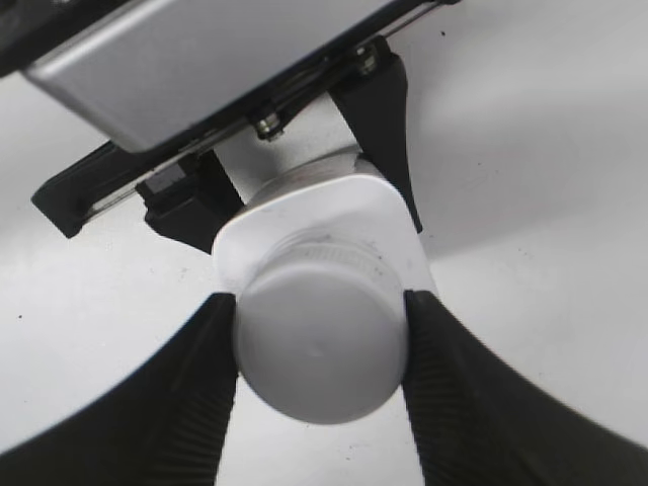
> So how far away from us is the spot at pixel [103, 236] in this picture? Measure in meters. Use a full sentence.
From the viewpoint of this photo, the spot at pixel [103, 236] is 0.246 m away.
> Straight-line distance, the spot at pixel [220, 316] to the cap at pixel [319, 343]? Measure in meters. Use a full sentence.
The segment joining the spot at pixel [220, 316] and the cap at pixel [319, 343] has a length of 0.021 m.
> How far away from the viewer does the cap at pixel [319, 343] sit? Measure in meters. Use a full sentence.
In camera coordinates, the cap at pixel [319, 343] has a depth of 0.101 m.
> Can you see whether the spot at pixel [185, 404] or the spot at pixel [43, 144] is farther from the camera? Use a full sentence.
Given the spot at pixel [185, 404] and the spot at pixel [43, 144], the farther one from the lens is the spot at pixel [43, 144].
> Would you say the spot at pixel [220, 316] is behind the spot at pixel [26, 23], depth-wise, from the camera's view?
yes
